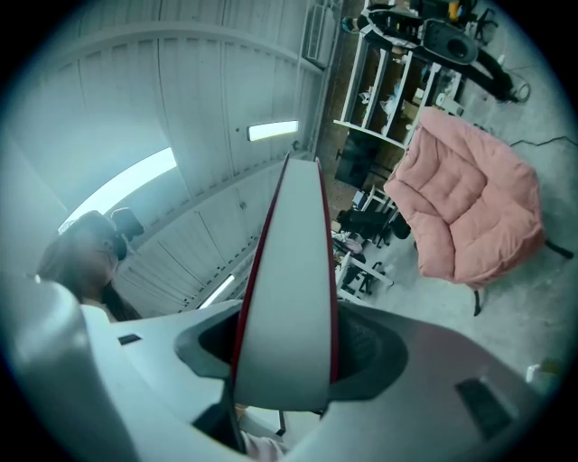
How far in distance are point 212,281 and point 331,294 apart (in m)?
3.434

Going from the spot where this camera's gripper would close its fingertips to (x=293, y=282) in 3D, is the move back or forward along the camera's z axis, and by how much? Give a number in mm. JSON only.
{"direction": "back", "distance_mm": 32}

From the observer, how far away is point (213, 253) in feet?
8.168

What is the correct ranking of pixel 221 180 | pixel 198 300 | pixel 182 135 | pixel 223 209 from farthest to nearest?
pixel 198 300, pixel 223 209, pixel 221 180, pixel 182 135

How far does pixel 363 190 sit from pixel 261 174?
2.408m

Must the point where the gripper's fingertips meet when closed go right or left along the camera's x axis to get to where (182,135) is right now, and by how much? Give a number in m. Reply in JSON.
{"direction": "left", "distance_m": 1.177}

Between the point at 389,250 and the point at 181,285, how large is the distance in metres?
3.810

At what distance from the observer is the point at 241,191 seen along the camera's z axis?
2381 mm

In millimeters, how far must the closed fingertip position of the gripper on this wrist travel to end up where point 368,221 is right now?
1483

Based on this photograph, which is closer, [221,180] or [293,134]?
[221,180]

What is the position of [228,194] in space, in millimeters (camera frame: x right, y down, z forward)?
(-1045, -669, 2148)

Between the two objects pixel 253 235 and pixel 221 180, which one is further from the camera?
pixel 253 235

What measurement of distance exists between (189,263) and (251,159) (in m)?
2.129

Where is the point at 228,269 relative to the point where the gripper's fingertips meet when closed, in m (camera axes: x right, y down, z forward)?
(-1.478, 0.803, 2.962)

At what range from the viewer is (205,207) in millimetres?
1865

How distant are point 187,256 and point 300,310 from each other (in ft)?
8.413

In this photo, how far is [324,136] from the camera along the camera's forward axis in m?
2.896

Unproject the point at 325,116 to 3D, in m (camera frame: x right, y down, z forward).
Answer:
(0.816, -2.742, 2.561)

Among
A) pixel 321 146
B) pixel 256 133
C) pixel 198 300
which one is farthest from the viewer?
pixel 321 146

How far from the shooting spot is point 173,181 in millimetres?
1262

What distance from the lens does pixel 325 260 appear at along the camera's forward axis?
84 millimetres

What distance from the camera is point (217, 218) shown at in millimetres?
2181

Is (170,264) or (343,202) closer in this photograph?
(170,264)

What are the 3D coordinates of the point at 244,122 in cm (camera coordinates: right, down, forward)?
(-68.1, -164.4, 161.9)

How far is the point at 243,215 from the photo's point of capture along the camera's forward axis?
277.6 centimetres

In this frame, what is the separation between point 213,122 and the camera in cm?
126.8

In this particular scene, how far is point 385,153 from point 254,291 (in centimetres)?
336.6
